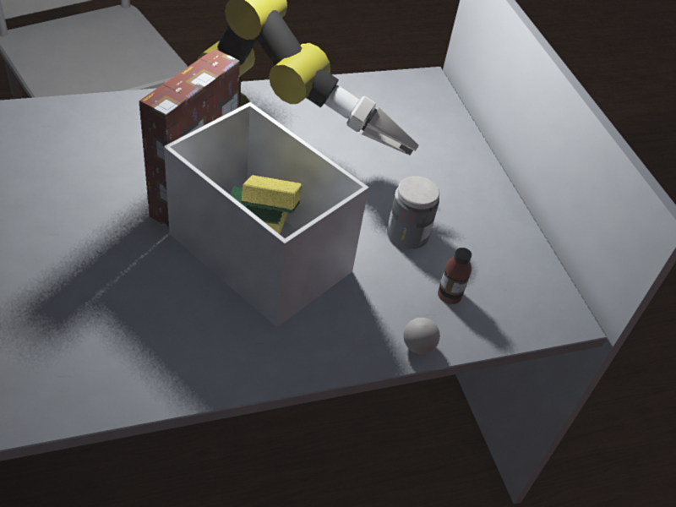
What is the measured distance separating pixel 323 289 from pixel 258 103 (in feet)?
1.893

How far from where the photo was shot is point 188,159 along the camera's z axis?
4.676ft

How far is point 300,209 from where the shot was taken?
59.90 inches

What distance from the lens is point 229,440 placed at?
2.014 meters

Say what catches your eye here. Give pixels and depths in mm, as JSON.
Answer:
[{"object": "bottle", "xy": [455, 276], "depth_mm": 1430}, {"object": "sponge", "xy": [271, 193], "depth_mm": 1359}, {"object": "ball", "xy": [422, 335], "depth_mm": 1356}, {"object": "jar", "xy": [413, 212], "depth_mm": 1490}]

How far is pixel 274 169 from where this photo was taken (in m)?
1.517

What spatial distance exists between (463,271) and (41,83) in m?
1.372

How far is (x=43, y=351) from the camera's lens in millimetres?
1317

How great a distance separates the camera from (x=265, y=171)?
1542mm

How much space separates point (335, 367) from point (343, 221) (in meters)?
0.251

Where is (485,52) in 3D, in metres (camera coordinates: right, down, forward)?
(0.338, -0.460, 1.811)

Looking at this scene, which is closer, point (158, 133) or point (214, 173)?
point (158, 133)

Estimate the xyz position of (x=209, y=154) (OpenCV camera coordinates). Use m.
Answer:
(-0.237, -0.184, 1.463)

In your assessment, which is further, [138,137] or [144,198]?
[138,137]

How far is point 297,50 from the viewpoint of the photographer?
152.5cm

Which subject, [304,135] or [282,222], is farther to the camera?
[304,135]

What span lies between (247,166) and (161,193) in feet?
0.620

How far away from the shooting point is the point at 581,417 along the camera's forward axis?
2182 millimetres
